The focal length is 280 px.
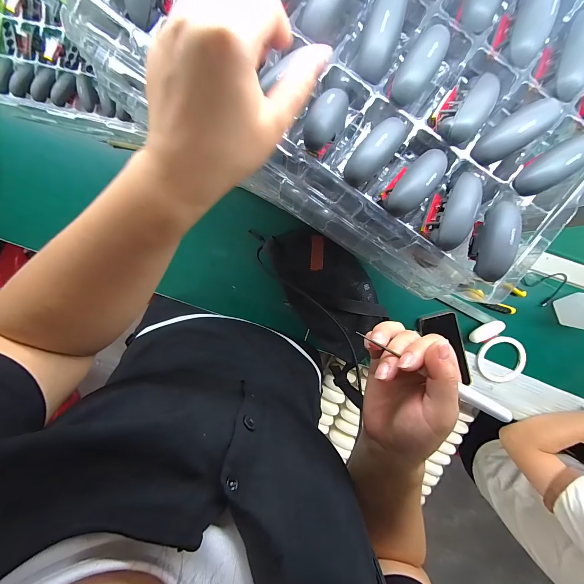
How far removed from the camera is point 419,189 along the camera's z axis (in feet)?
0.731

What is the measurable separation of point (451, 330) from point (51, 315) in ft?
2.058

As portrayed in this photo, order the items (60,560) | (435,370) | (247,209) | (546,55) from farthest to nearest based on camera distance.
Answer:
(247,209), (546,55), (435,370), (60,560)

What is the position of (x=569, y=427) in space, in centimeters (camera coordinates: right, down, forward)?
(56.4, 27.5, 57.7)

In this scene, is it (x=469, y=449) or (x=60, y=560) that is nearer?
(x=60, y=560)

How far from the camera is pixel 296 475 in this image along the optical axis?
0.215m

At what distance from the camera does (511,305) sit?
1.870 ft

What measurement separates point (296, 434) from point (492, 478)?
789 mm

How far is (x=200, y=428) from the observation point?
0.641ft

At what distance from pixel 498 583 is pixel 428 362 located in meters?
2.153

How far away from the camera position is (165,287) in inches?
22.62

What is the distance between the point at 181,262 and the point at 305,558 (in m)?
0.519

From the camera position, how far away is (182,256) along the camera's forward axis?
578 millimetres

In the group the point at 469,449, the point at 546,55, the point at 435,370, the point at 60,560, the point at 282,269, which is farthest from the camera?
the point at 469,449

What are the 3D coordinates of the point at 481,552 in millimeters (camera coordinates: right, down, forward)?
(1006, 1382, 1507)

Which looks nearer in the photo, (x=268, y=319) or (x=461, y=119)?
(x=461, y=119)

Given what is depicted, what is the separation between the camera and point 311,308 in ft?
1.819

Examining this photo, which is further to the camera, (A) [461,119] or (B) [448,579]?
(B) [448,579]

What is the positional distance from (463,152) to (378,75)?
0.092m

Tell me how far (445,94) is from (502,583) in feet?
7.440

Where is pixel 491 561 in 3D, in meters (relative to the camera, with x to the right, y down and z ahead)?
(1.041, 1.405, 1.485)

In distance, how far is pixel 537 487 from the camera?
1.787ft

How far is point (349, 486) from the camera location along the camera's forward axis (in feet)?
0.823
